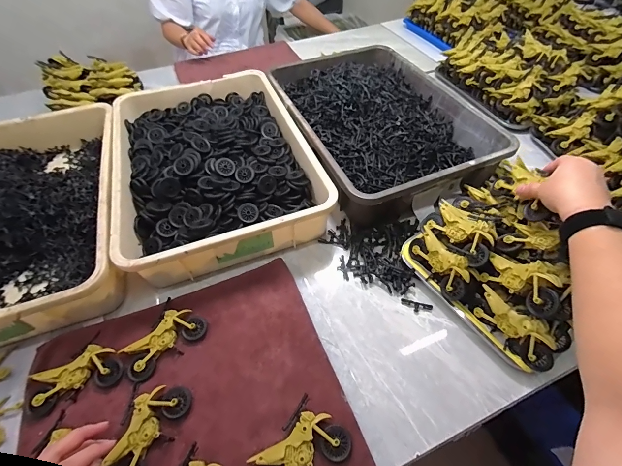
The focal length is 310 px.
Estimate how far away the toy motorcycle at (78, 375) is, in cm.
42.9
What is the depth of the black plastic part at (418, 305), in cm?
49.5
